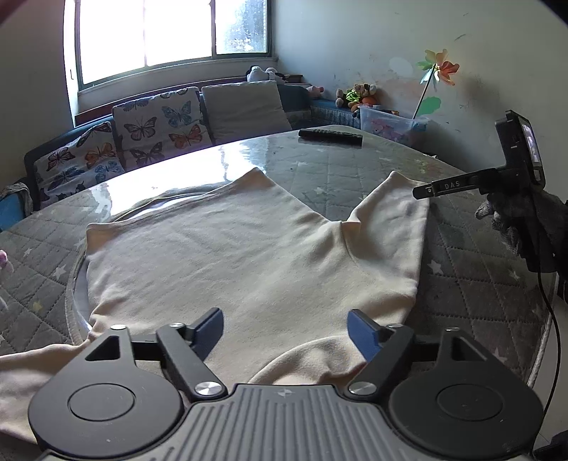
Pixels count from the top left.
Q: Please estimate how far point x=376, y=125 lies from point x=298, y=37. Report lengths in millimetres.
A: approx. 1474 mm
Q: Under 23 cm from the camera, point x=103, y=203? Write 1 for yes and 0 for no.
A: 0
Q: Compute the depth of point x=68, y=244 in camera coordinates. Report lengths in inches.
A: approx. 11.3 in
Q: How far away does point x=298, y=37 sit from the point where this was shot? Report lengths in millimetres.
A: approx. 1994 mm
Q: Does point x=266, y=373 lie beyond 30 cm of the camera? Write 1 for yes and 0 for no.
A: 0
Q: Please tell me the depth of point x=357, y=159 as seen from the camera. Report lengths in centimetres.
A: approx. 50.6 cm
